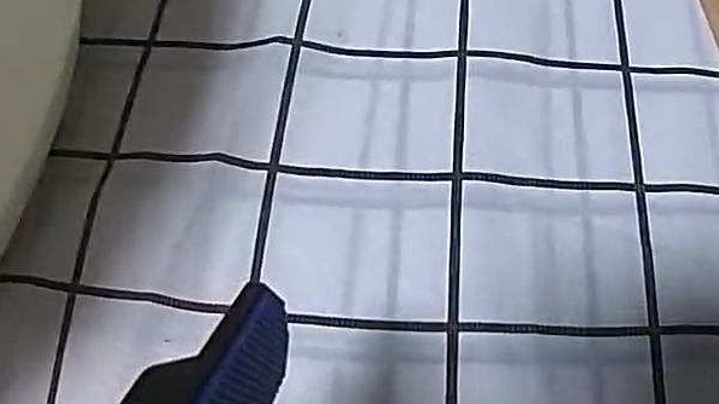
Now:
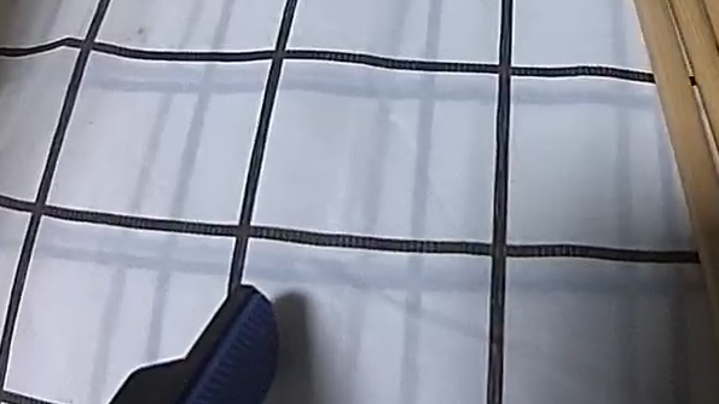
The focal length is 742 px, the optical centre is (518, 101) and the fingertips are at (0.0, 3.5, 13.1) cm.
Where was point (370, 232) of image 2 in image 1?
[552, 178]
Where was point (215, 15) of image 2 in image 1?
[402, 23]
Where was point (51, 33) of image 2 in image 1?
[256, 32]
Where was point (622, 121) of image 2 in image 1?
[711, 106]
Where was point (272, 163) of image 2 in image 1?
[471, 132]
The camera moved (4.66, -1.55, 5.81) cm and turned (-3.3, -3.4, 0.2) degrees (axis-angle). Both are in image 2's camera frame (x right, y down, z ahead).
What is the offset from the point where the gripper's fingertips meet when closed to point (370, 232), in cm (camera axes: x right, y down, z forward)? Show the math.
In image 1: (552, 178)
Lens distortion: small
Without the rotation = (552, 178) rotated by (3.3, 3.4, -0.2) degrees = (596, 135)
Shift in x = 596 - 370 = 226 px
Pixels from centre = 596 - 518 = 78 px
Depth = (focal length × move right - pixels from centre × move ahead) / shift = (742 × 4.66 - 78 × 5.81) / 226 = (3457.72 - 453.18) / 226 = 3004.54 / 226 = 13.3 cm
Right of the camera = (x - centre x) × depth / focal length = (370 - 518) × 13.3 / 742 = -2.7 cm
Down from the camera = (y - centre y) × depth / focal length = (232 - 101) × 13.3 / 742 = 2.3 cm
From the fingertips = (right, down, depth) - fingertips = (-2.7, 2.3, 13.3) - (0.0, 3.5, 13.1) = (-2.7, -1.2, 0.2) cm
Is that point where the fingertips would close? maybe
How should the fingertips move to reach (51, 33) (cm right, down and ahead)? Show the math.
In image 1: (256, 32)
Lens distortion: too large to triangulate
Estimated depth ≈ 15.0 cm
Right of the camera ≈ -11.1 cm
Down from the camera ≈ -1.6 cm
From the fingertips = (right, down, depth) - fingertips = (-11.1, -1.6, 15.0) - (0.0, 3.5, 13.1) = (-11.1, -5.1, 1.9) cm
Is that point where the fingertips would close? no
